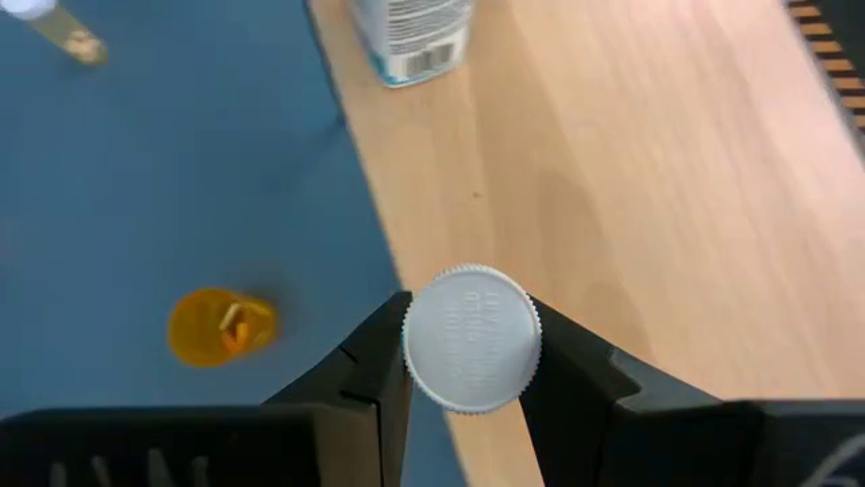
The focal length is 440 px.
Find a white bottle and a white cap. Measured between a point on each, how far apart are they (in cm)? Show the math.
White bottle: at (412, 31), depth ~ 14.2 cm
White cap: at (473, 322), depth ~ 7.7 cm
Gap in the image plane ~ 8.3 cm
Depth gap = 14.2 - 7.7 = 6.5 cm
Straight-line distance = sqrt(gap in the image plane**2 + depth gap**2) = sqrt(8.3**2 + 6.5**2) = 10.5 cm
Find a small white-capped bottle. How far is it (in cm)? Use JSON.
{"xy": [76, 33], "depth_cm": 30.6}
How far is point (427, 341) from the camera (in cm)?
7.7
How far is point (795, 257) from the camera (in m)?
0.17
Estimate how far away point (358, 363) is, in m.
0.07
